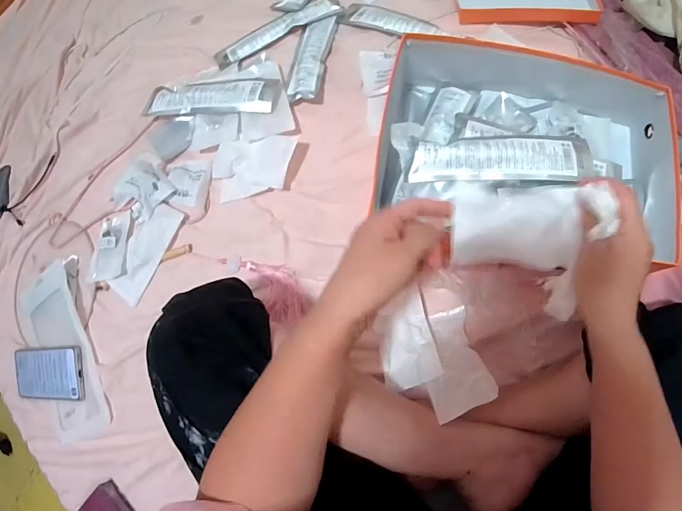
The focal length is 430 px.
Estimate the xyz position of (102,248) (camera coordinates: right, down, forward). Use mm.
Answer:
(-341, -20, 542)

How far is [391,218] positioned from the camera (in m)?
0.313

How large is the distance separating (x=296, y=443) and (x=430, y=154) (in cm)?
31.1

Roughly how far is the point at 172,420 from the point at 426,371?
0.871ft

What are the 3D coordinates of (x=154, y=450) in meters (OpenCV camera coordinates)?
(-0.249, 0.233, 0.470)

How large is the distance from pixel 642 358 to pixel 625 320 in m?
0.033

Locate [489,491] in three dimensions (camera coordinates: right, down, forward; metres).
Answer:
(0.138, 0.230, 0.355)

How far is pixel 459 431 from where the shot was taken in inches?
14.89

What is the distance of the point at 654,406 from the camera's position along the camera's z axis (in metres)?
0.229

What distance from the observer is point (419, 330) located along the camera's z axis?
456 millimetres

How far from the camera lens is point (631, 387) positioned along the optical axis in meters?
0.237

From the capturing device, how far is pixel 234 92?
0.546 metres

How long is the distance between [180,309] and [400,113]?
351mm

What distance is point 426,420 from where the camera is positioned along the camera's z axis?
1.284 ft

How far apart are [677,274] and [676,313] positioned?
0.098 m

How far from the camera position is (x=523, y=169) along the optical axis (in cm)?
41.9

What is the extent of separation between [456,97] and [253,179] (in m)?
0.268

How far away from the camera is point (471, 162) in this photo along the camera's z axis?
0.429m
